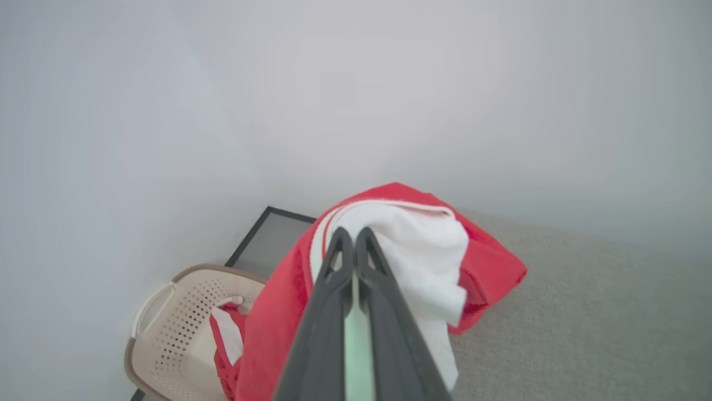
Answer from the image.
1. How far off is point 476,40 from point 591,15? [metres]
0.108 m.
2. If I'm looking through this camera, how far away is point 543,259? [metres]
0.279 m.
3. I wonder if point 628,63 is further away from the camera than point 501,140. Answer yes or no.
No.
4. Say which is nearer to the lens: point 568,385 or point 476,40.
Point 568,385.
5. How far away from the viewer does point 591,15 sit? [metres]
0.254 m.
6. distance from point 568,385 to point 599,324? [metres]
0.066 m.
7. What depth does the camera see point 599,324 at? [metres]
0.234 m.
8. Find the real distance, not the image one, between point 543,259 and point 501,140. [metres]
0.184 m.
